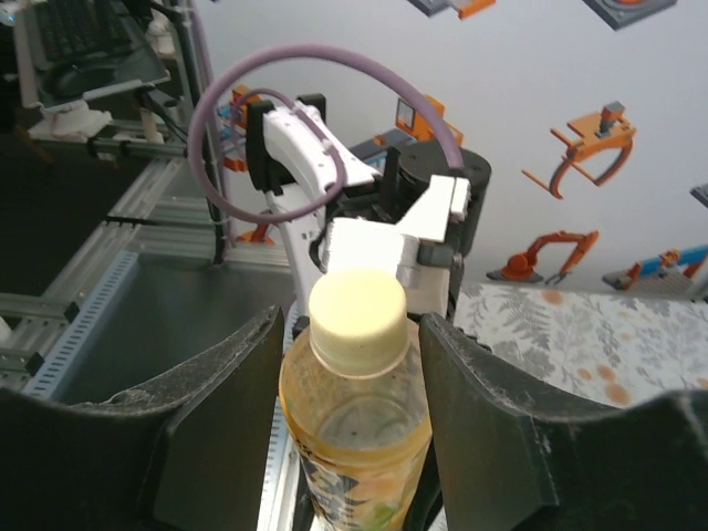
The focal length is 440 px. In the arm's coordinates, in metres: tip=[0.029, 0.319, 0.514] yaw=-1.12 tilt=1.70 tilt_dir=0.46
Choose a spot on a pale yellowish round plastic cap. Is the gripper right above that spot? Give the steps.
Pale yellowish round plastic cap: pixel (360, 340)
Where the gripper would land: (351, 319)
Error right in the image ≈ 0.002 m
Error up in the image ≈ -0.024 m
Image right, in the arm's axes = (cos(yaw), sin(yaw)) = (cos(-1.12), sin(-1.12)) = (0.436, -0.900)
Image up, in the arm's axes = (-sin(yaw), cos(yaw)) = (0.900, 0.436)
Move = error right · image right + error up · image up = 0.002 · (0.436, -0.900) + (-0.024) · (0.900, 0.436) = (-0.021, -0.012) m
Target = tip + move = (0.029, 0.319) + (-0.021, -0.012) = (0.008, 0.307) m
Distance to move = √((-0.021)² + (-0.012)²) = 0.024 m
Lined up (within 0.02 m)? 0.024 ≥ 0.02, so no
